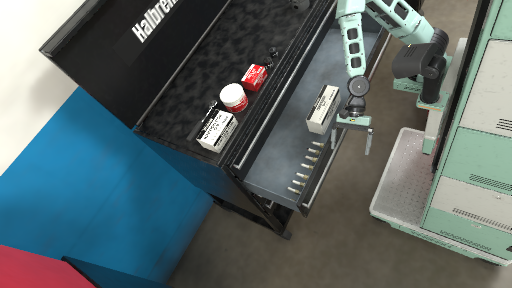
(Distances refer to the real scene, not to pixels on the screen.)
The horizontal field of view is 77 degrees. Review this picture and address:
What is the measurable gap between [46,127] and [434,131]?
1.340 meters

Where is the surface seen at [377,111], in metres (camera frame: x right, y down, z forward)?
(0.835, -0.223, 2.204)

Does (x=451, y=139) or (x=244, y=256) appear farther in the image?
(x=244, y=256)

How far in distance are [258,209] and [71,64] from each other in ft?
3.086

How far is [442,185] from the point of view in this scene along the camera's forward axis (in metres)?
1.135

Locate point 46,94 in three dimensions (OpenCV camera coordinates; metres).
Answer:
(-0.752, -0.178, 1.150)

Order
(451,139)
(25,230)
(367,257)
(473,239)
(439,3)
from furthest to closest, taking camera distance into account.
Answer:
1. (439,3)
2. (367,257)
3. (473,239)
4. (25,230)
5. (451,139)

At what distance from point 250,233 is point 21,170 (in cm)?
129.2

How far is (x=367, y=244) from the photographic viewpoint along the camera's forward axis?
70.56 inches

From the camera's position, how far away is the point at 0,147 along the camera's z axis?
1.077m

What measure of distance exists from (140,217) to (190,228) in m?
0.469

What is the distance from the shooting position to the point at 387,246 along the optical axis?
1.755m

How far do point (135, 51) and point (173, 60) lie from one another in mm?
201

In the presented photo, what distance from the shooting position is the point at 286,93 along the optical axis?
4.446 ft

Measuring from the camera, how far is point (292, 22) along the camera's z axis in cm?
141.9

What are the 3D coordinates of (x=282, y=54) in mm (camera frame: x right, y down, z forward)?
(110, -373, 1335)

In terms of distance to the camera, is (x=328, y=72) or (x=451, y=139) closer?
(x=451, y=139)

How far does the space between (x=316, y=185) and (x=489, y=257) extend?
3.048 feet

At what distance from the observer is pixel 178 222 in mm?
1980

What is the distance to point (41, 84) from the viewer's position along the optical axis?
3.700ft

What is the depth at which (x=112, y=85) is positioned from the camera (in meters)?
1.212

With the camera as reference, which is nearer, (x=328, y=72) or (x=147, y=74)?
(x=147, y=74)

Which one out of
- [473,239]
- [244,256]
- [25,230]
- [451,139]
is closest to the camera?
[451,139]
